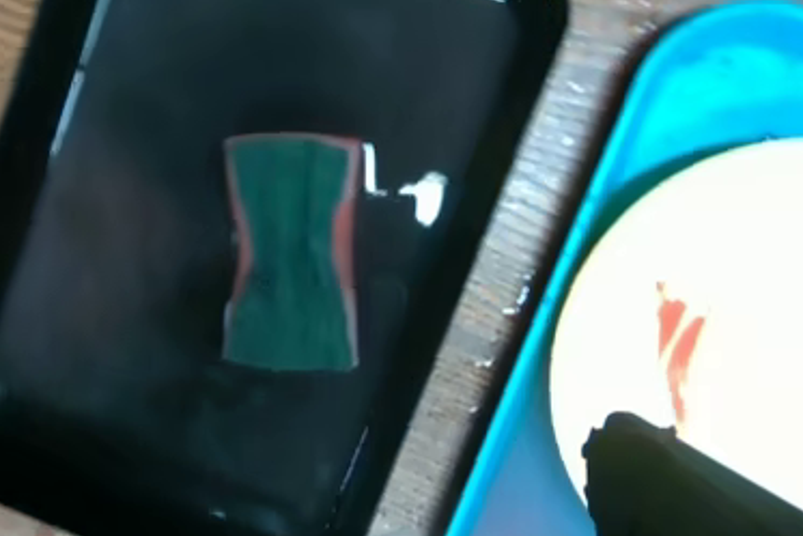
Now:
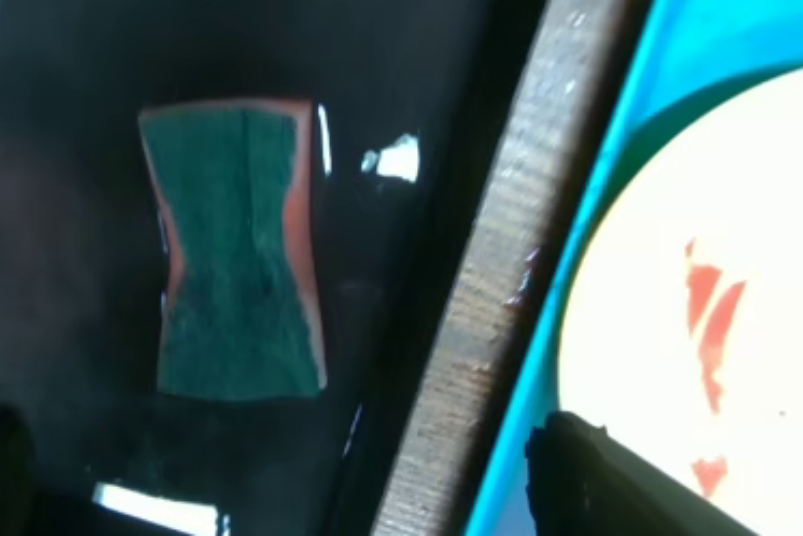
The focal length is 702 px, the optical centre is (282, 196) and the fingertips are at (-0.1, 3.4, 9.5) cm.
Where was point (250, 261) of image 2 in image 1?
[305, 261]
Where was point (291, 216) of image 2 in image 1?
[339, 228]
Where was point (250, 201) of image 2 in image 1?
[309, 213]
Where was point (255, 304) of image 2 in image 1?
[306, 294]
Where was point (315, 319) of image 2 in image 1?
[352, 310]
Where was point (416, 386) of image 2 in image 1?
[428, 372]
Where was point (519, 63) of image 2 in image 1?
[525, 119]
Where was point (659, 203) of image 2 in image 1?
[640, 244]
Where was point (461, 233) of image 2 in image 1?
[472, 251]
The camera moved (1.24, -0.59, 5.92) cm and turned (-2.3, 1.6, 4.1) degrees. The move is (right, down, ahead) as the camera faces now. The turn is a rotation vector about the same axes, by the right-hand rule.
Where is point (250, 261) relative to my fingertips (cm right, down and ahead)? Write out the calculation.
Same point in image 1: (305, 261)
Lens distortion: small
Without the rotation = (305, 261) rotated by (2.3, -1.6, -4.1) degrees = (289, 232)
Parallax in x = 289 − 250 = 39 px
Pixels from centre = 289 − 282 = 7 px
Depth = (focal length × move right − pixels from centre × move ahead) ÷ parallax = (702 × 1.24 − 7 × 5.92) ÷ 39 = (870.48 − 41.44) ÷ 39 = 829.04 ÷ 39 = 21.3 cm
Right of the camera = (x − centre x) × depth ÷ focal length = (250 − 282) × 21.3 ÷ 702 = -1.0 cm
Down from the camera = (y − centre y) × depth ÷ focal length = (261 − 196) × 21.3 ÷ 702 = 2.0 cm
From the fingertips = (right, down, depth) − fingertips = (-1.0, 2.0, 21.3) − (-0.1, 3.4, 9.5) = (-0.9, -1.4, 11.8) cm
Between the fingers? no
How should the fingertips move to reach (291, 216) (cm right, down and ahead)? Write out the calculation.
Same point in image 1: (339, 228)
Lens distortion: small
Without the rotation = (339, 228) rotated by (2.3, -1.6, -4.1) degrees = (320, 196)
Parallax in x = 320 − 291 = 29 px
Pixels from centre = 320 − 282 = 38 px
Depth = (focal length × move right − pixels from centre × move ahead) ÷ parallax = (702 × 1.24 − 38 × 5.92) ÷ 29 = (870.48 − 224.96) ÷ 29 = 645.52 ÷ 29 = 22.3 cm
Right of the camera = (x − centre x) × depth ÷ focal length = (291 − 282) × 22.3 ÷ 702 = 0.3 cm
Down from the camera = (y − centre y) × depth ÷ focal length = (216 − 196) × 22.3 ÷ 702 = 0.6 cm
From the fingertips = (right, down, depth) − fingertips = (0.3, 0.6, 22.3) − (-0.1, 3.4, 9.5) = (0.4, -2.8, 12.8) cm
Between the fingers? no
